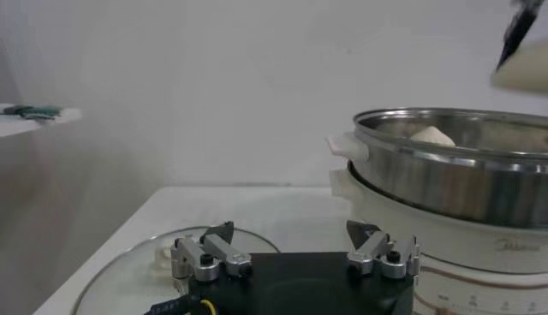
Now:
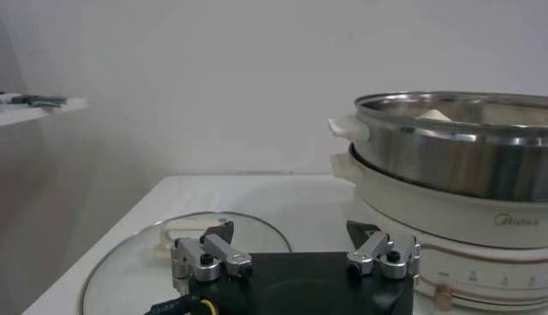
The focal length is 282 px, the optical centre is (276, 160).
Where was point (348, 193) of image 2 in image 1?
[346, 210]
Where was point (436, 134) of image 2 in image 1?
[435, 158]
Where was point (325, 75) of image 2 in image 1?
[323, 88]
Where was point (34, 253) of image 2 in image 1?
[25, 264]
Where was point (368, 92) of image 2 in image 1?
[367, 108]
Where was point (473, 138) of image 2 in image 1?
[472, 163]
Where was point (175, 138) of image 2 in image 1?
[171, 149]
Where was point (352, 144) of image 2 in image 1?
[350, 162]
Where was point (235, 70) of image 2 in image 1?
[233, 82]
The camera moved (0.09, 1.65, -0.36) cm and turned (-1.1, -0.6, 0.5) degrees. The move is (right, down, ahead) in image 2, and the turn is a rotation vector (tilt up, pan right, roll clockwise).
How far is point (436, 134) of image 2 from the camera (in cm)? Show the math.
Match in image 1: (435, 158)
Lens distortion: small
Without the rotation = (435, 158) rotated by (1.1, 0.6, -0.5) degrees = (439, 151)
Parallax in y = 151 - 134 = 17 px
Pixels from centre = 151 - 160 = -9 px
Depth = (focal length * move down - pixels from centre * move ahead) / parallax = (282 * 1.65 - (-9) * (-0.36)) / 17 = (465.3 - 3.24) / 17 = 462.06 / 17 = 27.2 cm
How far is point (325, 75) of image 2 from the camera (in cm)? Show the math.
Match in image 1: (323, 88)
Lens distortion: small
Without the rotation = (323, 88) rotated by (1.1, 0.6, -0.5) degrees = (326, 82)
Parallax in y = 82 - 75 = 7 px, too small to triangulate
Depth: about 64.9 cm
